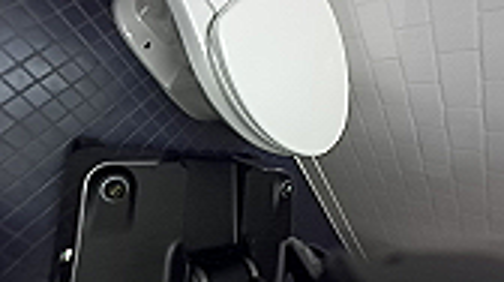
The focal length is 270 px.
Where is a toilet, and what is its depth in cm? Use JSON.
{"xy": [244, 58], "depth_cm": 49.5}
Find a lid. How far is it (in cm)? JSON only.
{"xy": [277, 49], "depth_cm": 54.6}
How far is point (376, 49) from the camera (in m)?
0.700
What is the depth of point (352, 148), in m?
1.061
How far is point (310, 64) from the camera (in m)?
0.617
